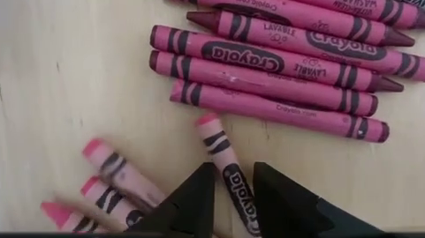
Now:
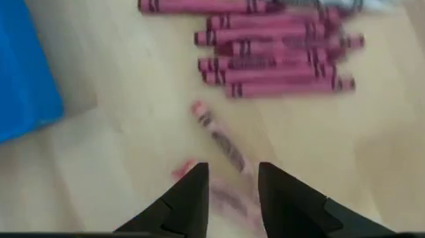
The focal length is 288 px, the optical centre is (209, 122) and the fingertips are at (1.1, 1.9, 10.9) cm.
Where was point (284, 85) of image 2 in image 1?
[273, 107]
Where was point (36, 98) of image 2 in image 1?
out of view
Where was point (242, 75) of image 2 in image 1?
[217, 72]
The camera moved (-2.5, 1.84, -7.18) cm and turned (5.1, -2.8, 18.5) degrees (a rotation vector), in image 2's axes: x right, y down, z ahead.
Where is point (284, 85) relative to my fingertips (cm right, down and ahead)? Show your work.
In image 1: (273, 107)
Lens distortion: small
With the camera's turn undone = (273, 107) rotated by (-5.1, 2.8, -18.5) degrees = (283, 110)
Disparity in y = 110 - 85 = 25 px
Pixels from centre = 110 - 122 = -12 px
Depth = (focal length × move down - pixels from centre × move ahead) / disparity = (288 × 1.84 - (-12) × (-7.18)) / 25 = (529.92 - 86.16) / 25 = 443.76 / 25 = 17.8 cm
Right of the camera = (x - centre x) × depth / focal length = (284 - 209) × 17.8 / 288 = 4.6 cm
Down from the camera = (y - centre y) × depth / focal length = (85 - 122) × 17.8 / 288 = -2.3 cm
Offset = (right, down, depth) - fingertips = (4.6, -2.3, 17.8) - (1.1, 1.9, 10.9) = (3.5, -4.2, 6.9) cm
If I closed now, would that point be between the fingertips? no
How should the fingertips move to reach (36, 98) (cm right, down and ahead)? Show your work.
In image 1: out of view, so can't triangulate
Depth by eye ≈ 14.9 cm
Right of the camera = (x - centre x) × depth / focal length = (36 - 209) × 14.9 / 288 = -9.0 cm
Down from the camera = (y - centre y) × depth / focal length = (98 - 122) × 14.9 / 288 = -1.2 cm
Offset = (right, down, depth) - fingertips = (-9.0, -1.2, 14.9) - (1.1, 1.9, 10.9) = (-10.1, -3.1, 4.0) cm
If I closed now, would that point be between the fingertips? no
